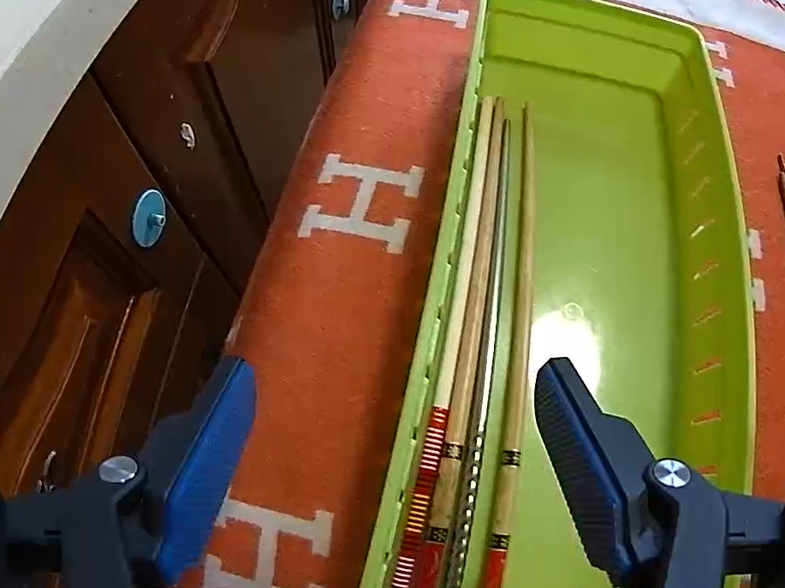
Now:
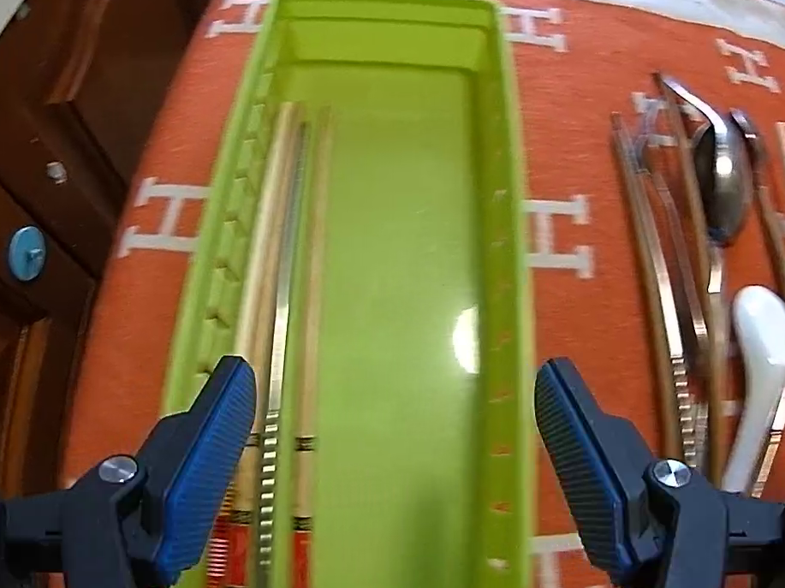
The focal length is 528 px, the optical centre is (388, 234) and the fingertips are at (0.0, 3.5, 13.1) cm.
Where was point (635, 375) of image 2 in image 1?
out of view
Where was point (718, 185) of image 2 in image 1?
out of view
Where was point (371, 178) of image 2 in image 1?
[575, 188]
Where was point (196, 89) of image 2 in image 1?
[380, 68]
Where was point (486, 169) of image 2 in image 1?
[682, 194]
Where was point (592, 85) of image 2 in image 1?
[759, 124]
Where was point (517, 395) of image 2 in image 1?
[724, 420]
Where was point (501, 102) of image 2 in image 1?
[711, 130]
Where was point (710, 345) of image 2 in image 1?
out of view
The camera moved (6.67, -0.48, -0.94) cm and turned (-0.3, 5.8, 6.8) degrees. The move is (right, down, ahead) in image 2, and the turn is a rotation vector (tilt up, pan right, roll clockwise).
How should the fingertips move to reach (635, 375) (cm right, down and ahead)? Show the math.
Same point in image 1: out of view, so can't triangulate
Depth ≈ 20.5 cm
Right of the camera ≈ 10.7 cm
Down from the camera ≈ 6.1 cm
Offset = (right, down, depth) − fingertips = (10.7, 6.1, 20.5) − (0.0, 3.5, 13.1) = (10.7, 2.6, 7.4) cm
Between the fingers? no
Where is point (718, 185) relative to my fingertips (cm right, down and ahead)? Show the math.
Same point in image 1: out of view, so can't triangulate
Depth ≈ 23.1 cm
Right of the camera ≈ 16.9 cm
Down from the camera ≈ -2.5 cm
Offset = (right, down, depth) − fingertips = (16.9, -2.5, 23.1) − (0.0, 3.5, 13.1) = (16.9, -6.0, 10.0) cm
Between the fingers? no
